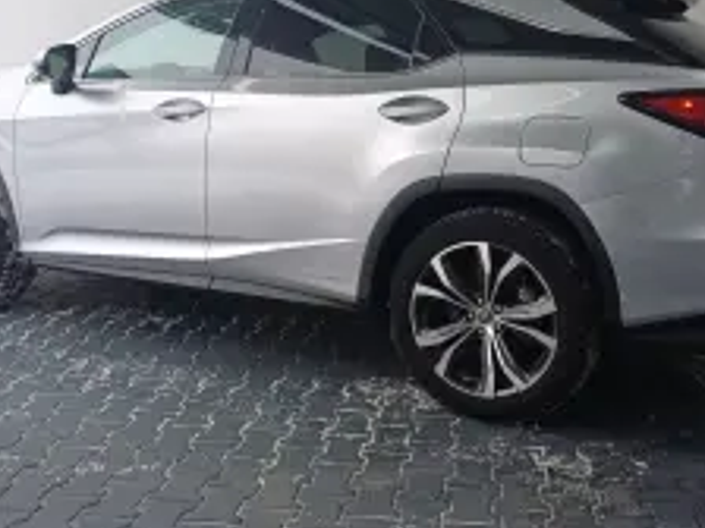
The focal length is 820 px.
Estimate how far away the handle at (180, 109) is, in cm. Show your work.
Opposite edges: (155, 113), (204, 104)
Real size ≈ 20.9 cm
Size in the image = √((204 - 155)² + (113 - 104)²) = 50 px
Distance from the camera = focal length · real size / size in the image = 820 · 20.9 / 50 = 342.8 cm
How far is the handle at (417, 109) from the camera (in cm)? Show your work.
Opposite edges: (378, 109), (448, 109)
Real size ≈ 25.4 cm
Size in the image = 448 - 378 = 70 px
Distance from the camera = focal length · real size / size in the image = 820 · 25.4 / 70 = 297.5 cm
